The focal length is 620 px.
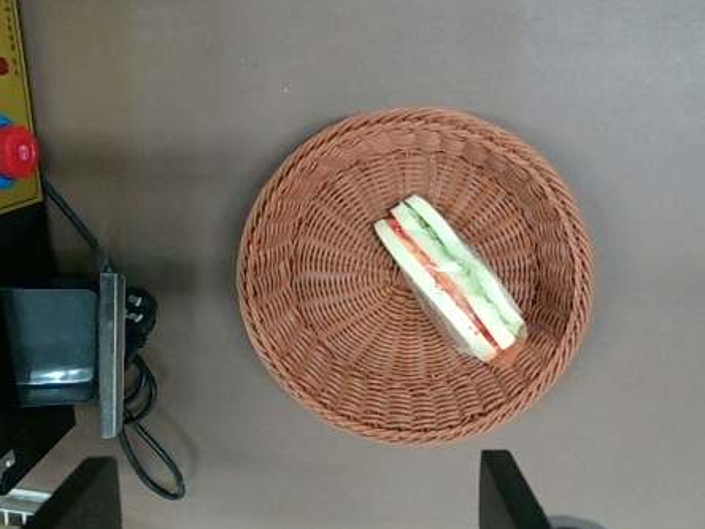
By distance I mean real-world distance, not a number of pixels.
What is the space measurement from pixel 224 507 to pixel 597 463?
38.4cm

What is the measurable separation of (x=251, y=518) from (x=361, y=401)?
20.4 cm

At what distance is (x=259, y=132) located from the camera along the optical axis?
534mm

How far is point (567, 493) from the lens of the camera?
60.8cm

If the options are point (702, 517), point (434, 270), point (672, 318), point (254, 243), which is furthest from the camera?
point (702, 517)

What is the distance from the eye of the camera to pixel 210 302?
0.587 meters

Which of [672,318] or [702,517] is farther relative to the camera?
[702,517]

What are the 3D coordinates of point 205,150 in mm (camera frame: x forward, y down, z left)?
(544, -100, 128)

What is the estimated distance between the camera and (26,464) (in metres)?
0.544

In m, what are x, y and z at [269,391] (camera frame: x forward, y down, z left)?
(0.608, 0.124, 0.081)

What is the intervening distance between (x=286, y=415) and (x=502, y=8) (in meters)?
0.420

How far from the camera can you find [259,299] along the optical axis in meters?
0.529

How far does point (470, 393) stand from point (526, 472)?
0.410 feet

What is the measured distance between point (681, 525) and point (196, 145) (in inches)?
23.58

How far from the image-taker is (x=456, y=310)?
0.451 meters

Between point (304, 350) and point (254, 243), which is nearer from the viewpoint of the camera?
point (254, 243)

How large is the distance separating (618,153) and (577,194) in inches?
1.88

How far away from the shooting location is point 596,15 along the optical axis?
477mm

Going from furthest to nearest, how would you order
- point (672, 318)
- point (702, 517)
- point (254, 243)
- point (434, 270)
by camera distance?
point (702, 517) → point (672, 318) → point (254, 243) → point (434, 270)

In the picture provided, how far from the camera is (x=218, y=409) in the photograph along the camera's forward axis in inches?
24.44

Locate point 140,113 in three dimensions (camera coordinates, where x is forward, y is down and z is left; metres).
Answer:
(0.541, -0.131, 0.183)

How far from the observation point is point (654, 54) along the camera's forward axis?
481mm

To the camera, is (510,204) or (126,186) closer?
(510,204)
